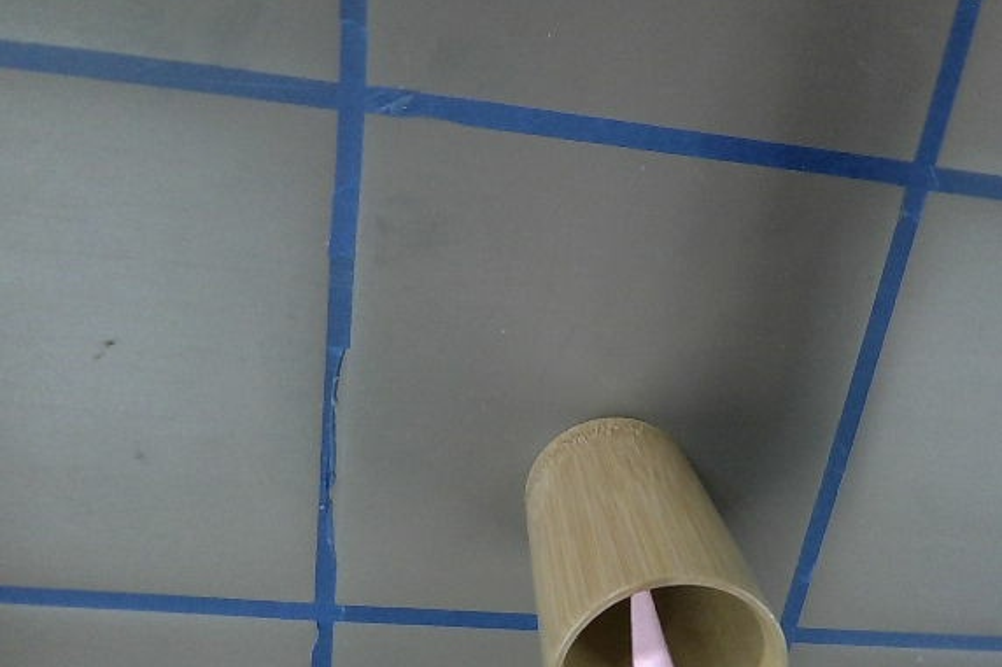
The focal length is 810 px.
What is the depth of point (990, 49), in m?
0.33
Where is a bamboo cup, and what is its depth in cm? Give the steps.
Position in the image: (624, 522)
Endpoints: (542, 646), (733, 544)
Apparent size = sqrt((733 - 542)^2 + (646 - 544)^2) = 217 px
Physical size ≈ 7.6 cm
Depth = focal length * physical size / apparent size = 810 * 7.6 / 217 = 28.4 cm
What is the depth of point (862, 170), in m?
0.34
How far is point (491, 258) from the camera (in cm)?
34.1
